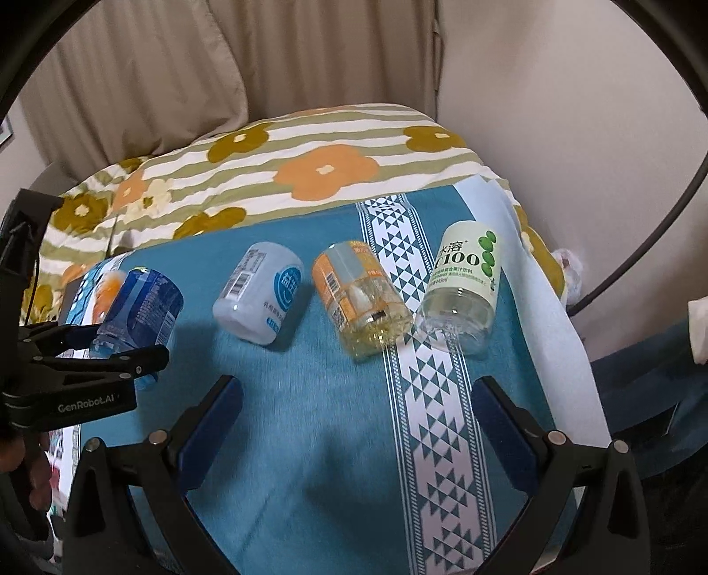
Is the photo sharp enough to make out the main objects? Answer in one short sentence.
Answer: Yes, the main objects are clear enough to make out.
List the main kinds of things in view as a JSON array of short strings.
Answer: ["bottle-like containers", "blue cloth", "flowered bedding", "curtain", "wall", "black grippers", "cable"]
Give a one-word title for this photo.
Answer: Containers
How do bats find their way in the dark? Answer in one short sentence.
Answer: Many bats make high-pitched sounds and listen for the echoes.
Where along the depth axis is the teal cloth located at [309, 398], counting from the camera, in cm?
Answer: about 21.8 cm
